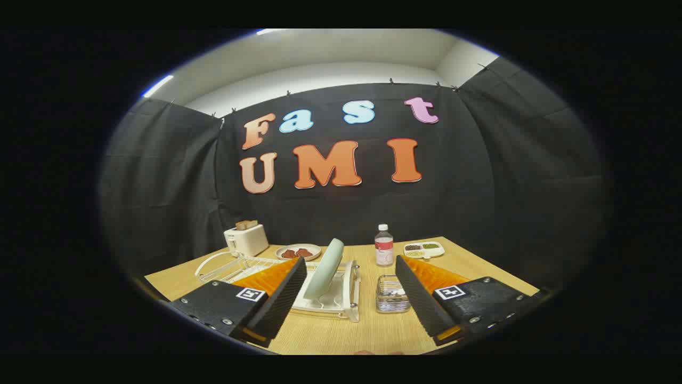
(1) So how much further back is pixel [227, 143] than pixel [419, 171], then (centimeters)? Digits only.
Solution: 16.0
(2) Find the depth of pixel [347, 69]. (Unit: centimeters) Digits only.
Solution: 84.6
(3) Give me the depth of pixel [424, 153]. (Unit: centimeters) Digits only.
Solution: 76.9
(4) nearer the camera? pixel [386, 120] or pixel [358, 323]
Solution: pixel [358, 323]
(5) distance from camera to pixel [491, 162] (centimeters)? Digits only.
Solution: 67.4
